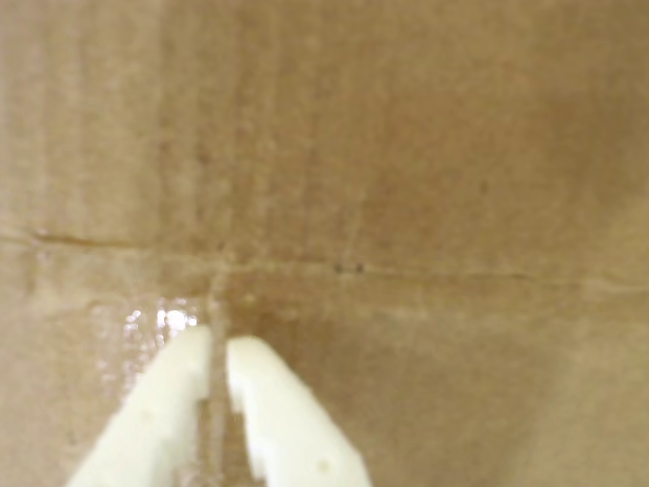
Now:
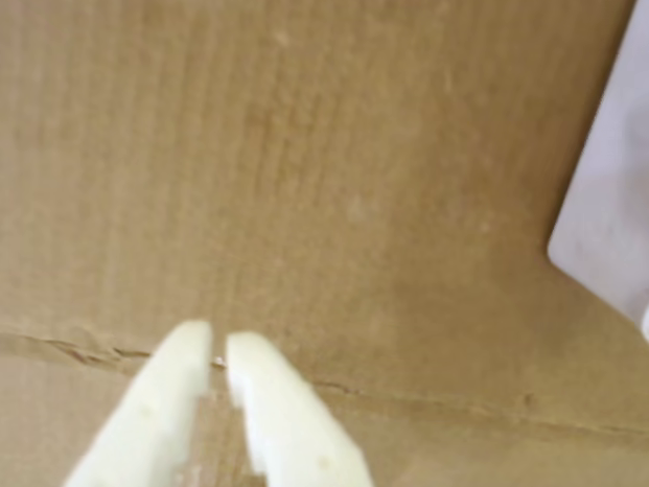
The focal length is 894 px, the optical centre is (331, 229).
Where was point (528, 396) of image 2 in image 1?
out of view
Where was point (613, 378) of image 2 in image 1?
out of view
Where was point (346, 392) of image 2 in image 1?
[341, 271]
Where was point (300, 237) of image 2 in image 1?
out of view
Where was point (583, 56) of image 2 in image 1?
out of view
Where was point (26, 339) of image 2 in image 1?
out of view
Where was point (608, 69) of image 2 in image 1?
out of view
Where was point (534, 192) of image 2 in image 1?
out of view
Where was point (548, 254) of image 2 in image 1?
out of view
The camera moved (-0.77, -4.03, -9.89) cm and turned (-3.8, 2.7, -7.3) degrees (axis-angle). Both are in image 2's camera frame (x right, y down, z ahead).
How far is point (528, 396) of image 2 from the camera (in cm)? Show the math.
In image 1: out of view, so can't triangulate
Estimated depth ≈ 21.3 cm
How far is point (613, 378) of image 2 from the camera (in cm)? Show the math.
In image 1: out of view, so can't triangulate
Estimated depth ≈ 21.4 cm
